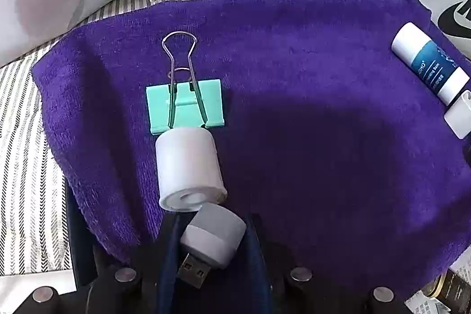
Input: Compare the mint binder clip @ 192,102 with the small grey USB light @ 212,236: which one is closer to the camera?
Output: small grey USB light
Input: Can you estimate how wide the small grey USB light @ 212,236 actually is in inches?
Output: 0.9
Input: Guess how far the purple towel @ 334,143 is from the lens. [inches]
Output: 6.0
